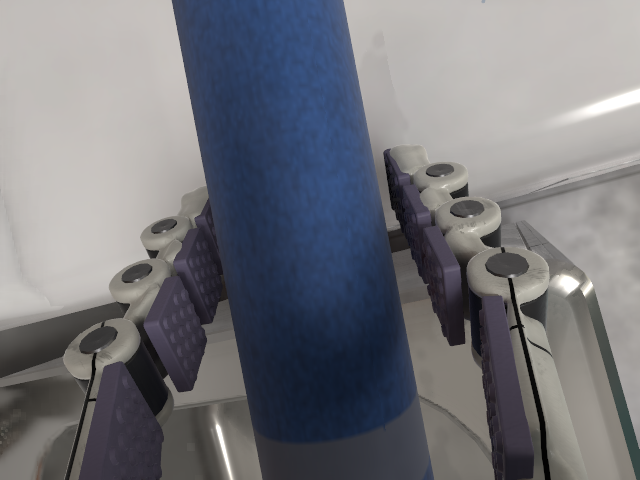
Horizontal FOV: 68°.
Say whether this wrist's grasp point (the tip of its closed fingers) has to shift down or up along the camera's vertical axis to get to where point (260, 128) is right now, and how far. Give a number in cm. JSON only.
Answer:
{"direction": "up", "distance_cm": 2.0}

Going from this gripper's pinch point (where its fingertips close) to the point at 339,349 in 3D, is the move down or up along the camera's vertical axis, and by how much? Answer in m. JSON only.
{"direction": "down", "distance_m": 0.032}

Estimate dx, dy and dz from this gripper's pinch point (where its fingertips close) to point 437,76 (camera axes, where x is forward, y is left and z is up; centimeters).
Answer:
(7.1, -5.9, 7.0)

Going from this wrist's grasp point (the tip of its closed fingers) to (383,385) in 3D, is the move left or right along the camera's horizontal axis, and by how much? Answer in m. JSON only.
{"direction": "right", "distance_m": 0.019}

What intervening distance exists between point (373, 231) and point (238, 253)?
0.113 feet

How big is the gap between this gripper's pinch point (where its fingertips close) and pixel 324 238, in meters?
0.040

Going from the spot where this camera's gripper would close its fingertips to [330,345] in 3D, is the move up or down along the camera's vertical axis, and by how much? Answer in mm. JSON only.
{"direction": "down", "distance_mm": 31}

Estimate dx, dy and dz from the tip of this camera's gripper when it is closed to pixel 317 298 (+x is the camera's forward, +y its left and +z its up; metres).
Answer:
(-0.040, -0.003, -0.020)

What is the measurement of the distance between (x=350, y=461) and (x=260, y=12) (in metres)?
0.106

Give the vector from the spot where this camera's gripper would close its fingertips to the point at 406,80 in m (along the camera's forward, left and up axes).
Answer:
(0.076, -0.045, 0.070)

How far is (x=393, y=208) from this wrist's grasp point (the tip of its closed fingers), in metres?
0.031

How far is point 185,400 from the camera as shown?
37.1 cm

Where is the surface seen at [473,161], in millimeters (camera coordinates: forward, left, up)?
(224, -73, 37)

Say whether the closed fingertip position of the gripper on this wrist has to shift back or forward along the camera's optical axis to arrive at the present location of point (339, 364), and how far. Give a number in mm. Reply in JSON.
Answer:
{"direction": "back", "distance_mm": 39}

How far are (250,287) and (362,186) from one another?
0.123 ft

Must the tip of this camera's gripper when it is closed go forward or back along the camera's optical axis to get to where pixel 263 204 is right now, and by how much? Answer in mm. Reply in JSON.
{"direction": "back", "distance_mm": 39}

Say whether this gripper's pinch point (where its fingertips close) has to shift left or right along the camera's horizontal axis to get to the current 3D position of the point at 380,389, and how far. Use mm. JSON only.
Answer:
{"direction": "right", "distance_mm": 18}

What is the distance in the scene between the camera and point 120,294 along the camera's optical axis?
11.3 centimetres

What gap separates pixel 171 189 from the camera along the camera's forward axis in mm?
273

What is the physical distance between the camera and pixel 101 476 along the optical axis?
0.232 ft
